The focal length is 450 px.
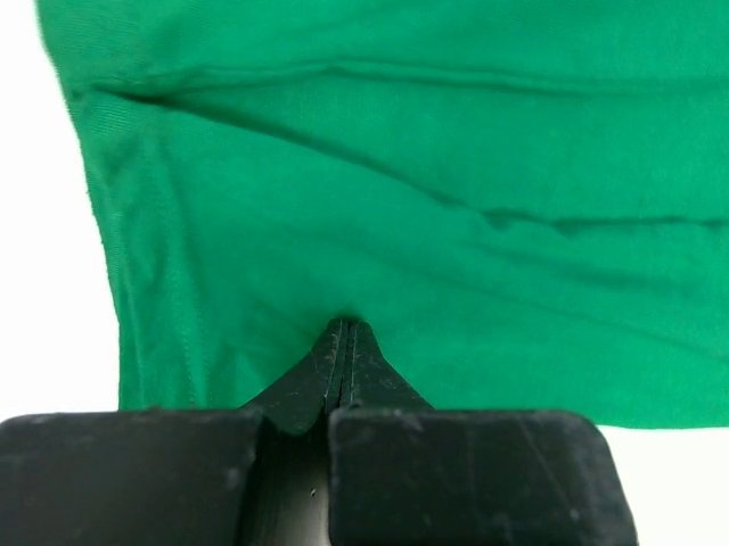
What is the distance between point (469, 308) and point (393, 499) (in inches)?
4.94

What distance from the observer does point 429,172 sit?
0.14 meters

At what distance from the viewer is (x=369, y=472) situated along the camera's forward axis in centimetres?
3.1

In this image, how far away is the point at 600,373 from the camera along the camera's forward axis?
0.17 meters

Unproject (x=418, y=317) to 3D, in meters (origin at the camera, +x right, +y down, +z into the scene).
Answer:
(0.017, 0.013, 0.150)

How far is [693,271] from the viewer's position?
0.15m

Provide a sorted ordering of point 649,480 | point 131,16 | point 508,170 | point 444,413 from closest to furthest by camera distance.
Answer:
point 444,413, point 131,16, point 508,170, point 649,480

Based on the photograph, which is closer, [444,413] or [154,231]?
[444,413]

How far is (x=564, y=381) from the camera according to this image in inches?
6.54

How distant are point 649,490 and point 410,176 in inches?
7.28

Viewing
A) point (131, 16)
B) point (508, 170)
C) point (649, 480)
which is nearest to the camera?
point (131, 16)

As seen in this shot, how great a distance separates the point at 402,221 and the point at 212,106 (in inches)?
2.56

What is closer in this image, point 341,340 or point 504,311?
point 341,340

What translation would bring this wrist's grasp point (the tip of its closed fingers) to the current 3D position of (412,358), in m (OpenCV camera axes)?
(0.022, 0.012, 0.007)

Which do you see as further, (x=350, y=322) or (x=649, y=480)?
(x=649, y=480)

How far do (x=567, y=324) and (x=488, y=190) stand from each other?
0.06 m

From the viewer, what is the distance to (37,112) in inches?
4.68

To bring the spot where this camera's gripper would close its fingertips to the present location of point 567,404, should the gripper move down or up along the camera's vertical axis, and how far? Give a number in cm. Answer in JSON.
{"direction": "down", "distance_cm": 3.2}

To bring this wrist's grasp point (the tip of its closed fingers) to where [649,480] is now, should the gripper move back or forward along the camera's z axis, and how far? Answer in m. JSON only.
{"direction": "forward", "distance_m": 0.049}

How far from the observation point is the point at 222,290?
0.14 metres

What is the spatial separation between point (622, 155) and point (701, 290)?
59mm

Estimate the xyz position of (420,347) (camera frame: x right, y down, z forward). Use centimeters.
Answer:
(1.8, 2.4, 15.5)

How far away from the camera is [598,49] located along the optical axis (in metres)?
0.13

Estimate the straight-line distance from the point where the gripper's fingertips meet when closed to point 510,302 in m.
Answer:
0.06

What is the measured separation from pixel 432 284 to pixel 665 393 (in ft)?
0.35

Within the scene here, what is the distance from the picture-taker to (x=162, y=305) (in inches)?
5.55

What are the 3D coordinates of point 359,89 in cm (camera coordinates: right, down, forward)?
(-0.2, -5.6, 13.0)
